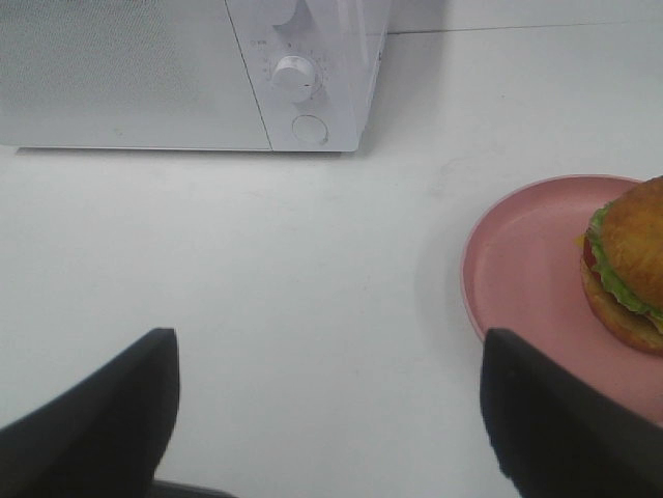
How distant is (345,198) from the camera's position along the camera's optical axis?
0.511 metres

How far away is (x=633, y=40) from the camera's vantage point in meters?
0.604

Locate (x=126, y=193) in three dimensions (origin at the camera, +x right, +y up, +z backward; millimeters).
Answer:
(-222, 38, -564)

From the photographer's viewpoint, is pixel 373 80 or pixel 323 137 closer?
pixel 323 137

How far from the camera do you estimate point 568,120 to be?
0.535 metres

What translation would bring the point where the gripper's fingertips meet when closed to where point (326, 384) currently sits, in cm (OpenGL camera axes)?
(-0.4, -8.6, -27.2)

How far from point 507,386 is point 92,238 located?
1.659ft

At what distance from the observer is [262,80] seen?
479 millimetres

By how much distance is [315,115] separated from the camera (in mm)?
500

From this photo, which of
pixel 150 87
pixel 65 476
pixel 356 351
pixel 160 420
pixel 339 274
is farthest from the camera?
pixel 150 87

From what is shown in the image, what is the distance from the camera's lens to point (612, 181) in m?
0.431

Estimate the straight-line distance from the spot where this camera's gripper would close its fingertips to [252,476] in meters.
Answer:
0.281

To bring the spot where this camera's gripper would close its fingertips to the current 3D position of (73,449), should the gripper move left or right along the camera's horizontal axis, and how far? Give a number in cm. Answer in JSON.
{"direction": "left", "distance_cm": 3.5}

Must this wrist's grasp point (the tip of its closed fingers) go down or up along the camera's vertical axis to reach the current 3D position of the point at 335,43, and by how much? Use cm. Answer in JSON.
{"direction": "up", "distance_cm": 18.7}

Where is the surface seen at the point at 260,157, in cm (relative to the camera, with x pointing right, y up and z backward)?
(-7.8, 7.9, -57.0)

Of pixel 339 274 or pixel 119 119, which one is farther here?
pixel 119 119

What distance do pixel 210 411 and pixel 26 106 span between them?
397 mm

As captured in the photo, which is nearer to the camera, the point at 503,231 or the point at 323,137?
the point at 503,231

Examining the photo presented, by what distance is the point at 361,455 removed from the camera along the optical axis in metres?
0.356

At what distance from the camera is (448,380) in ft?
1.248

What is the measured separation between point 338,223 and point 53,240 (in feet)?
0.969

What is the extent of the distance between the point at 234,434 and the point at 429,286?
7.51 inches

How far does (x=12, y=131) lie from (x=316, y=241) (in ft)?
1.280

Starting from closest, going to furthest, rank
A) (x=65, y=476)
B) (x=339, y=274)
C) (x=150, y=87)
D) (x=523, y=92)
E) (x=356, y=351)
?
(x=65, y=476) → (x=356, y=351) → (x=339, y=274) → (x=150, y=87) → (x=523, y=92)

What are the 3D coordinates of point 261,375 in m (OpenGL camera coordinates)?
(-0.055, -0.114, -0.405)

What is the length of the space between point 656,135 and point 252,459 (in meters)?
0.469

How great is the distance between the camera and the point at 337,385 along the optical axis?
0.390 meters
